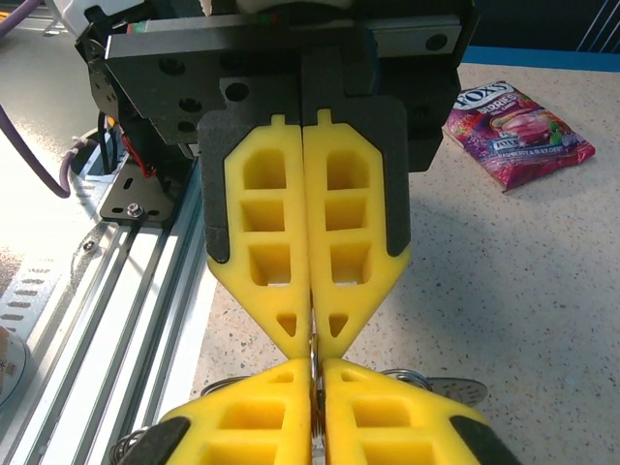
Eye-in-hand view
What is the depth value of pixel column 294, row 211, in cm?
9.3
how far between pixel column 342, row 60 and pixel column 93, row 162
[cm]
40.1
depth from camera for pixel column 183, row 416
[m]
0.065
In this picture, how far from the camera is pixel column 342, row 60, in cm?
9.6
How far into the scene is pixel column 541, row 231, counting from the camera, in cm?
36.8
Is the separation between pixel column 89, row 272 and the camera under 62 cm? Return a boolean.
true
